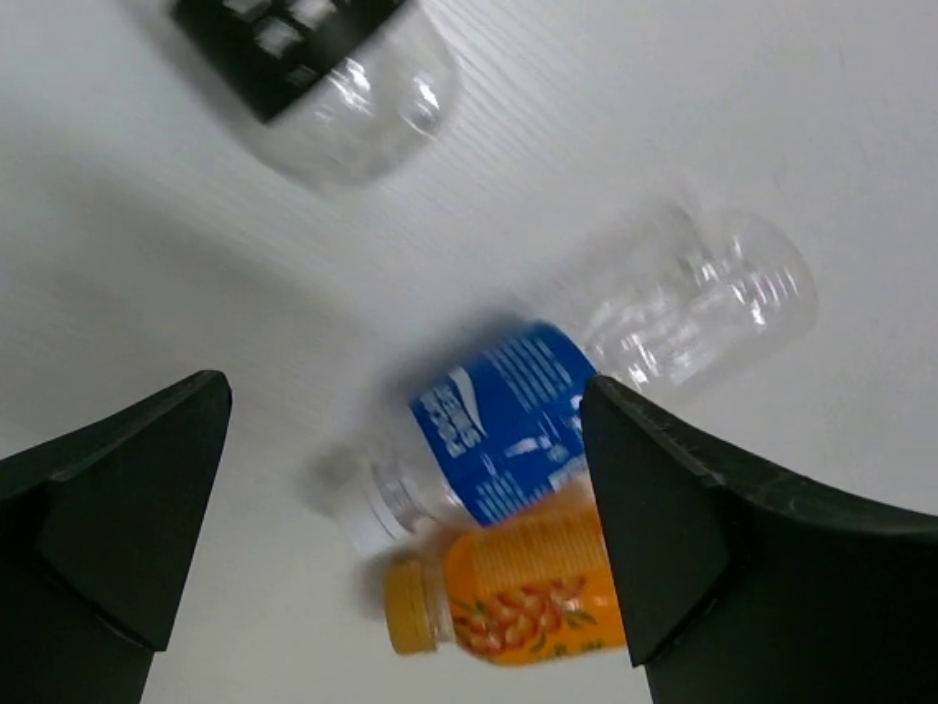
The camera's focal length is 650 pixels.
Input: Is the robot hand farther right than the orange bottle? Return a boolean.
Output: False
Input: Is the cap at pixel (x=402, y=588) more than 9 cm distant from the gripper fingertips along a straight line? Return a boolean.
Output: True
